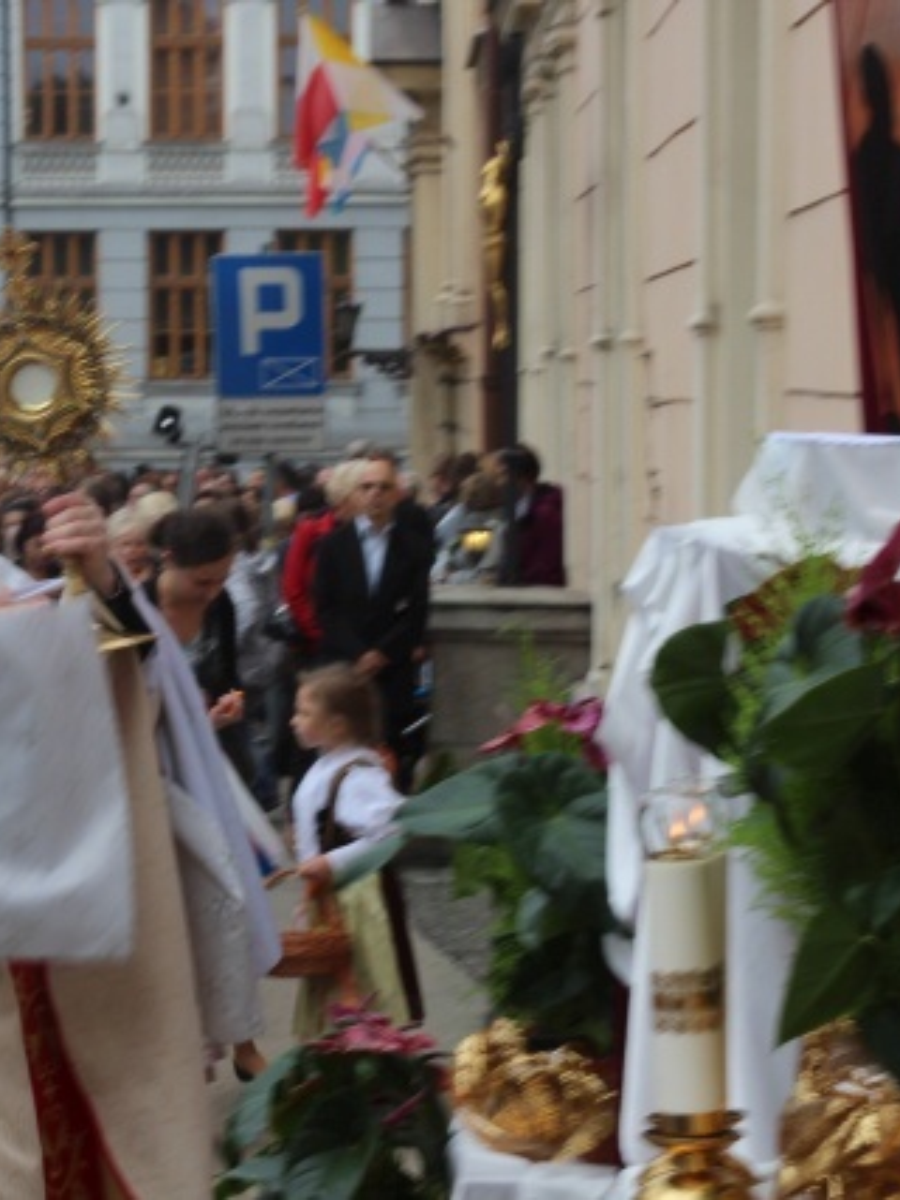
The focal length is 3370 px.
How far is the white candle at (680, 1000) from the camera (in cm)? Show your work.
Edges: (685, 857), (685, 1115)
Real span ≈ 29.2 cm
Apparent span = 1115 − 857 = 258 px
Depth = focal length × real span / apparent span = 3370 × 29.2 / 258 = 381.4 cm
